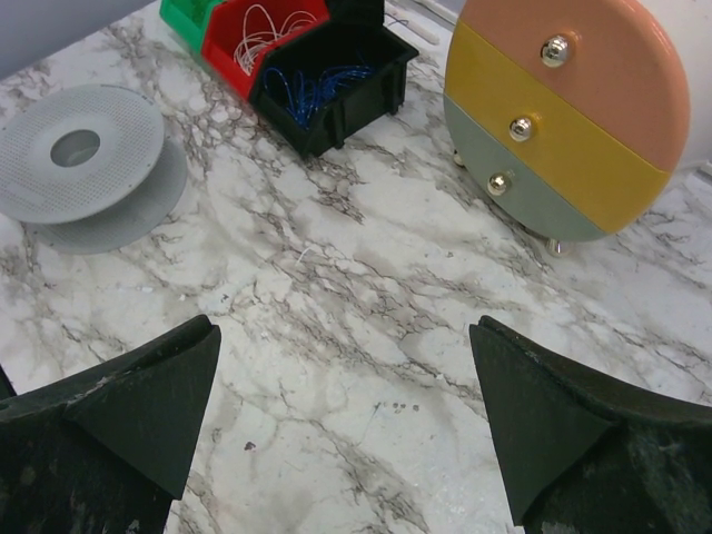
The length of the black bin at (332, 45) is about 0.185m.
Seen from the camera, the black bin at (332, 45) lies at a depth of 0.561m.
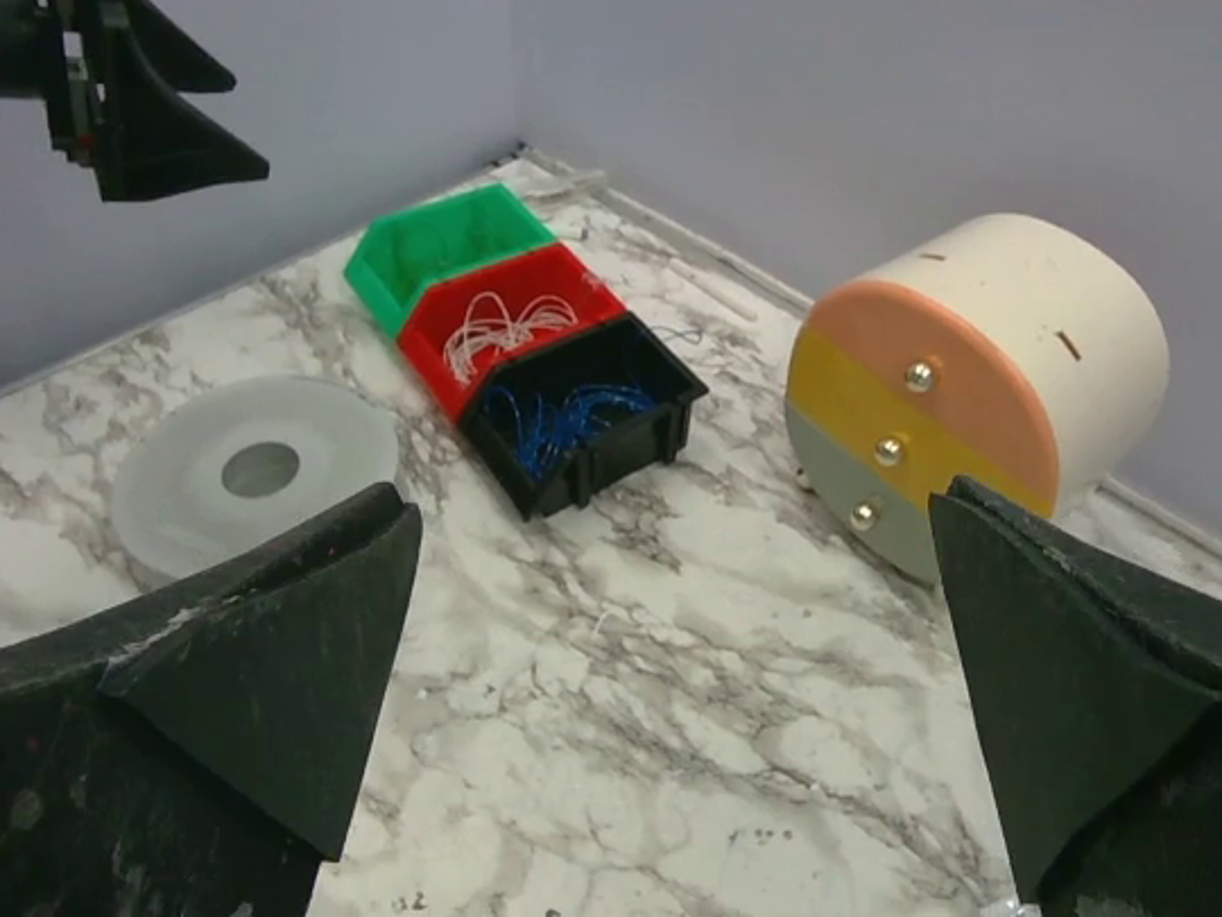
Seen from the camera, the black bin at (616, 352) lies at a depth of 0.833m.
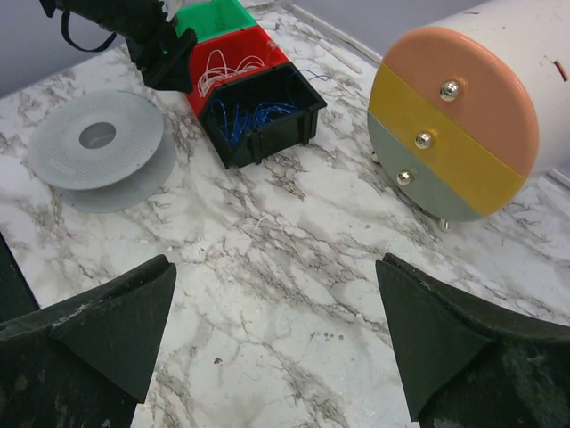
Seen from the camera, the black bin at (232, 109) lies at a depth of 0.593m.
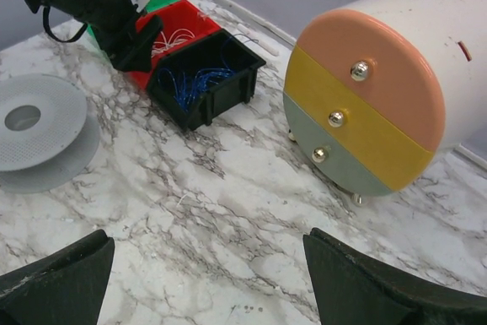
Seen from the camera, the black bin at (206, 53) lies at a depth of 0.616m.
